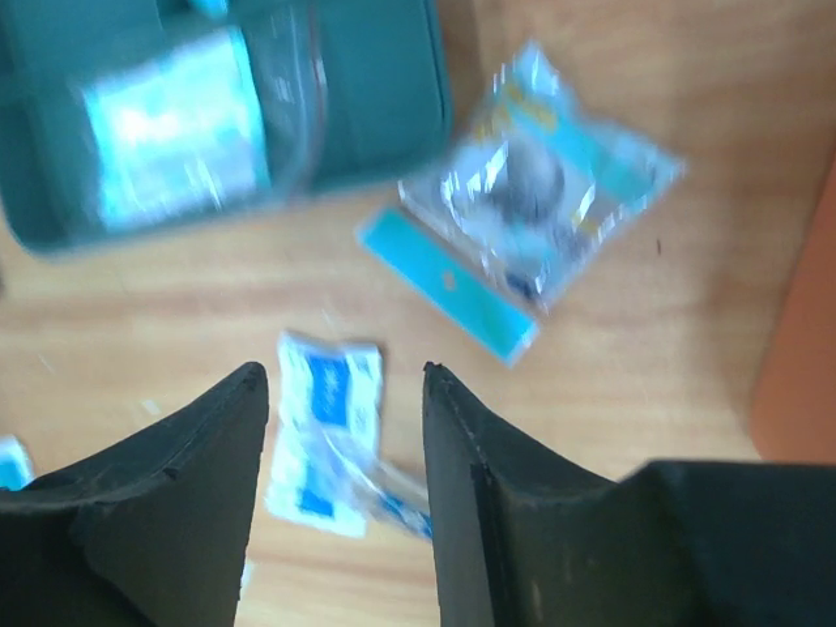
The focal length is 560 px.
The separation between the fingertips and the dark green compartment tray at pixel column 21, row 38 measures 24.9 cm.
